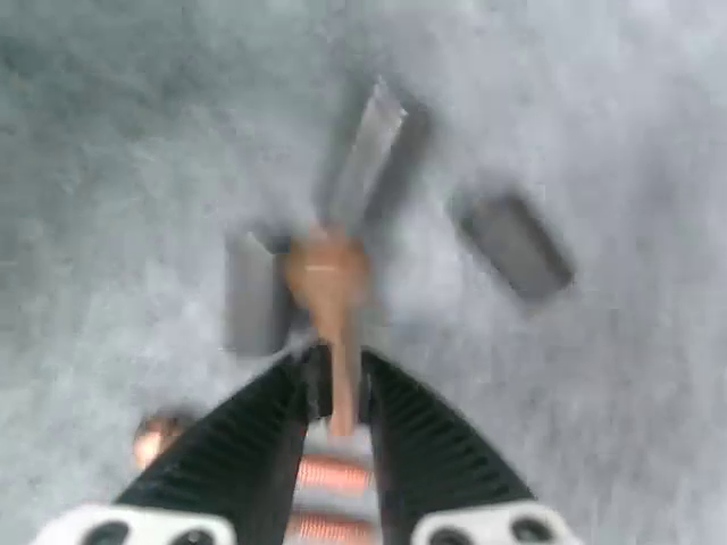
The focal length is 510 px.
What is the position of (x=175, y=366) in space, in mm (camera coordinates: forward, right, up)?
(154, -60, -28)

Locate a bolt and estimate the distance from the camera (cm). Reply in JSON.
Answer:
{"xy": [327, 271], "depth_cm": 12.0}

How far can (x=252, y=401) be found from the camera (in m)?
0.11

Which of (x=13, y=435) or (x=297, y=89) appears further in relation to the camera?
(x=13, y=435)

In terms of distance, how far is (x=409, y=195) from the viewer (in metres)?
0.13

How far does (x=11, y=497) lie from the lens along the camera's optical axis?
175 mm

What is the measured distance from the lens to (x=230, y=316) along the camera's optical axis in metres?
0.15

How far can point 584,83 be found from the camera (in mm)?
122

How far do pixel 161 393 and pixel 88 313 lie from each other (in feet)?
0.11

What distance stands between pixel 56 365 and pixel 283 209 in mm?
85

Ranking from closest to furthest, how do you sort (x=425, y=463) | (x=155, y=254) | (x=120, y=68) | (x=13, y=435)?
(x=425, y=463) → (x=120, y=68) → (x=155, y=254) → (x=13, y=435)

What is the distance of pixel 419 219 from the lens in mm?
136

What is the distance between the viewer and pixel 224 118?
0.405ft

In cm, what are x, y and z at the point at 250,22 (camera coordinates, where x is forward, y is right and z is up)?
(11.4, -2.8, 5.6)

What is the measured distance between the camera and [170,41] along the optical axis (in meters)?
0.12

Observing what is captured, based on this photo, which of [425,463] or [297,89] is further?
[297,89]

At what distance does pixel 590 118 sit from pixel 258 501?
0.366ft

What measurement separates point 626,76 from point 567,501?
141 mm
